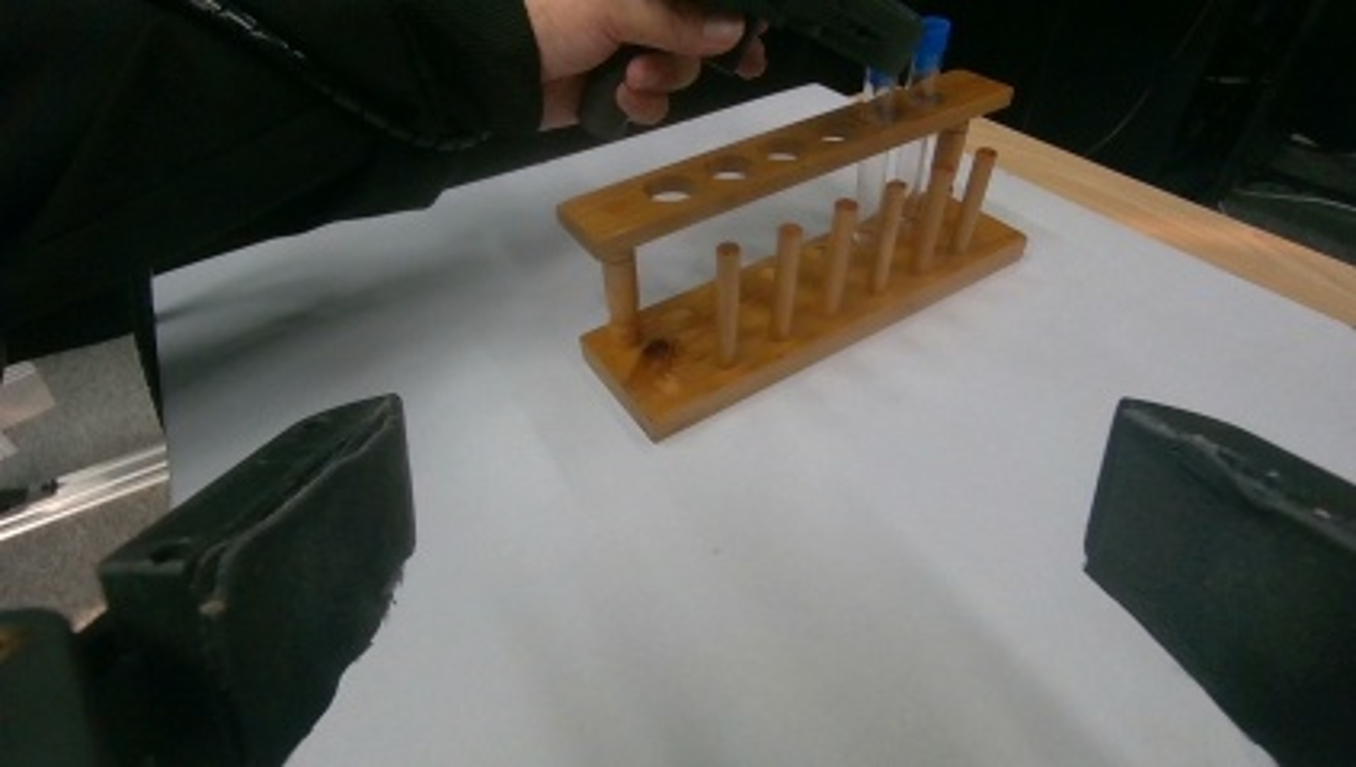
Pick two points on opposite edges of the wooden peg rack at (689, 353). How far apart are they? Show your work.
Physical size ≈ 19.4 cm
Opposite edges: (607, 321), (982, 192)
Size in the image = √((982 - 607)² + (321 - 192)²) = 397 px
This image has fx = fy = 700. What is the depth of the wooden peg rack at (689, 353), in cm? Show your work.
Distance from the camera = focal length · physical size / size in the image = 700 · 19.4 / 397 = 34.2 cm
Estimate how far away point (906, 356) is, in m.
0.331
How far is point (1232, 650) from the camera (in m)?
0.069
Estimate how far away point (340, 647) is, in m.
0.072
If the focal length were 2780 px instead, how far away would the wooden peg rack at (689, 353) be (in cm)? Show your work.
Distance from the camera = focal length · physical size / size in the image = 2780 · 19.4 / 397 = 135.8 cm
